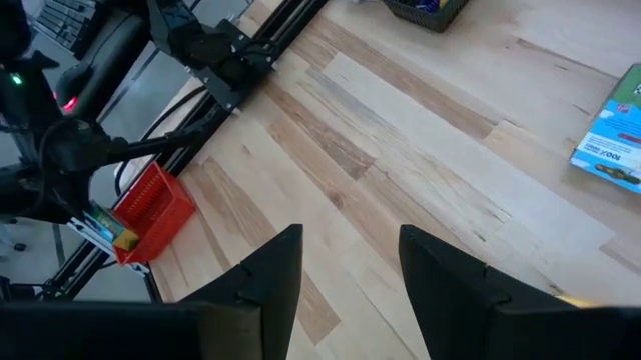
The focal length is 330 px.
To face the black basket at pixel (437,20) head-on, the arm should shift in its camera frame up.
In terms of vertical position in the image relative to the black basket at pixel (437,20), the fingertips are further down.
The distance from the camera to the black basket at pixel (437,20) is 0.42 m.
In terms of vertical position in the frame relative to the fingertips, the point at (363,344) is further down.
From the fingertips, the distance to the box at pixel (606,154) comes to 0.31 m.
